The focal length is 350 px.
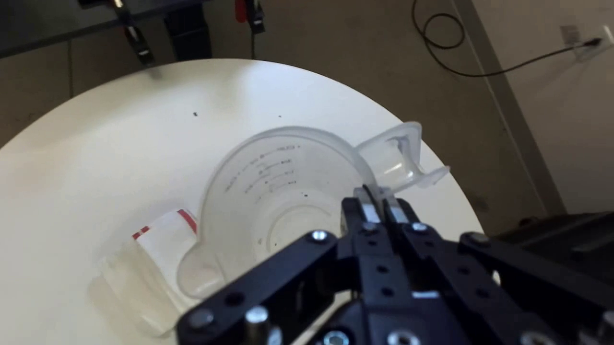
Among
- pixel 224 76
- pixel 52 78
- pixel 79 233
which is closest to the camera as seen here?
pixel 79 233

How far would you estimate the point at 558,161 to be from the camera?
4.669 feet

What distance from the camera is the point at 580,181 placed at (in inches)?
53.51

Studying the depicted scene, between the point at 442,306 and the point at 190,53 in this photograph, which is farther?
the point at 190,53

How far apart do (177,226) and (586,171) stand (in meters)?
1.484

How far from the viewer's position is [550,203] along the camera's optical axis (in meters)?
1.492

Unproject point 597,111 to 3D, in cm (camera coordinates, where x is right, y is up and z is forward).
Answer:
(100.7, 21.5, 122.0)

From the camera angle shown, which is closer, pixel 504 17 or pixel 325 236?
pixel 325 236

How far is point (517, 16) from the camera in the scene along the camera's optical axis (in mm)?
1410

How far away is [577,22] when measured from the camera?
3.917ft

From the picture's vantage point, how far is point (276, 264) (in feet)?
0.350

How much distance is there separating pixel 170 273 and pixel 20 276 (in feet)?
0.728

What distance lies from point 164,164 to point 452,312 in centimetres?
55.3

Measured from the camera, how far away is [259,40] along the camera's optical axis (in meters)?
1.484

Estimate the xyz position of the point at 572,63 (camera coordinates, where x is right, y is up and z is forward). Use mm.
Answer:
(946, 394, 1256)

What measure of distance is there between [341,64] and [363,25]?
0.763 feet

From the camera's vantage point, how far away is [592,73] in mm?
1198

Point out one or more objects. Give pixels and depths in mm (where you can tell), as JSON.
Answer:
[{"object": "table", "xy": [144, 154], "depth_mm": 571}, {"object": "rounded spout", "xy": [200, 272]}, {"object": "bent handle", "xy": [393, 161]}, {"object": "jar", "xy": [288, 201]}]
